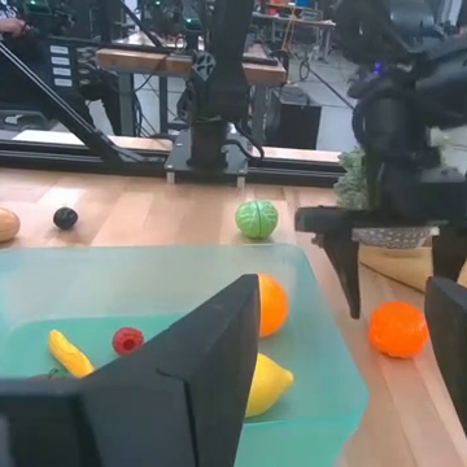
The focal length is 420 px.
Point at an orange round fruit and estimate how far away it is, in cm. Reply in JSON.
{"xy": [398, 335], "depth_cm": 35.7}
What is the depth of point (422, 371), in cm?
35.8
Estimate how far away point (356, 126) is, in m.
0.376
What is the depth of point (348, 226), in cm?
35.2
